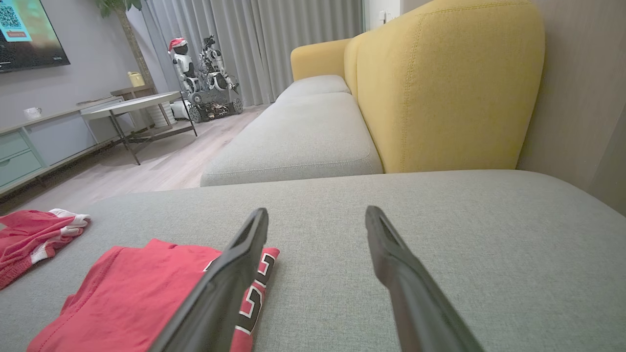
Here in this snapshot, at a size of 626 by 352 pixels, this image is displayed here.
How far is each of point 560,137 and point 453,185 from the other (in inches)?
11.13

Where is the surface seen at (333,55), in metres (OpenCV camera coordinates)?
(0.211, -1.495, 2.540)

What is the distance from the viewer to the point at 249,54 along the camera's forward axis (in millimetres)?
3388

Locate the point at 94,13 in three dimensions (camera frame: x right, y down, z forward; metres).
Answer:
(-2.406, -2.003, 2.475)

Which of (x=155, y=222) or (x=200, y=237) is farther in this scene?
(x=155, y=222)

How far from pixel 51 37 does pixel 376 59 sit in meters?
3.009

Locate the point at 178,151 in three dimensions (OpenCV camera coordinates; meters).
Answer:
(-1.205, -0.398, 2.142)

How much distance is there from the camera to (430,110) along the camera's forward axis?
527mm

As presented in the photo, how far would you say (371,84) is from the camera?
0.880 metres

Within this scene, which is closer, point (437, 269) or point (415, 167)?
point (437, 269)

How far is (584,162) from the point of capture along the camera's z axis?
1.399 feet

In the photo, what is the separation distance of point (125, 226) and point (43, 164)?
2.162 meters

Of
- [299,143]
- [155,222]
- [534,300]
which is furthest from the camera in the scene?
[299,143]

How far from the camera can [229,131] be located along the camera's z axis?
8.329 ft

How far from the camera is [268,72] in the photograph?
350.4cm

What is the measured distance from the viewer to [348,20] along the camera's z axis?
3.121 m

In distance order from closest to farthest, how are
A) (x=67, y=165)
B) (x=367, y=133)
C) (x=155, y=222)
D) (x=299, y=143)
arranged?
(x=155, y=222), (x=299, y=143), (x=367, y=133), (x=67, y=165)

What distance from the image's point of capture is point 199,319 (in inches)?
2.39

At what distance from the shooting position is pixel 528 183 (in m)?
0.408

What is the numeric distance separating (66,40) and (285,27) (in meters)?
2.397

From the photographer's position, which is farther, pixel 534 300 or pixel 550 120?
pixel 550 120

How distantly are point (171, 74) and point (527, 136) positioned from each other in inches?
171.04

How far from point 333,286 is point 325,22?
3752 mm
